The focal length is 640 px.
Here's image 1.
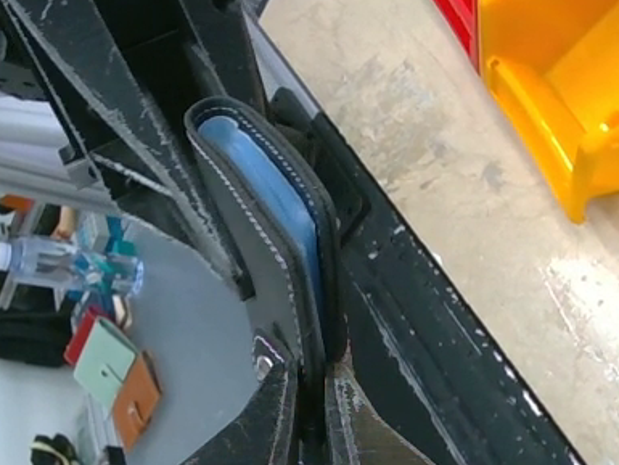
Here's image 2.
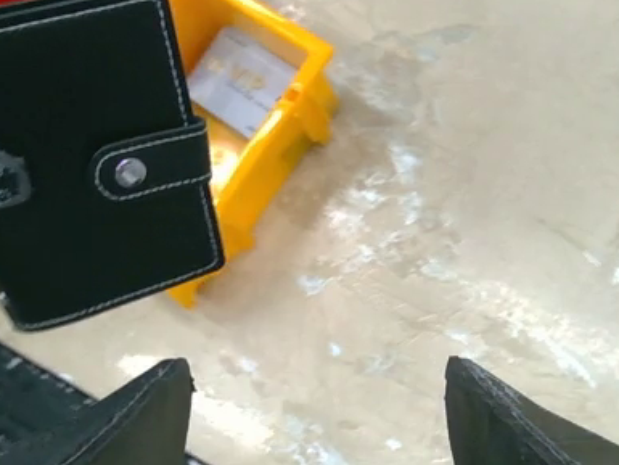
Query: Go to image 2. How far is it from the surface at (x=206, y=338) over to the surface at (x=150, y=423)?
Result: 32.3 centimetres
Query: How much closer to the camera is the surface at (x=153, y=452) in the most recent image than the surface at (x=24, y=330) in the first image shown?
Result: 260.2 centimetres
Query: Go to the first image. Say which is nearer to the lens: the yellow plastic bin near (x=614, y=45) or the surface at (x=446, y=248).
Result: the yellow plastic bin near (x=614, y=45)
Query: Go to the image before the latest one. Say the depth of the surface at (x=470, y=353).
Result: 40.3 centimetres
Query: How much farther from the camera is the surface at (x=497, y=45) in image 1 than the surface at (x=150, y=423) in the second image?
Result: 25.9 centimetres
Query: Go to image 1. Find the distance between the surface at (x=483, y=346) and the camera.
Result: 39.7 centimetres
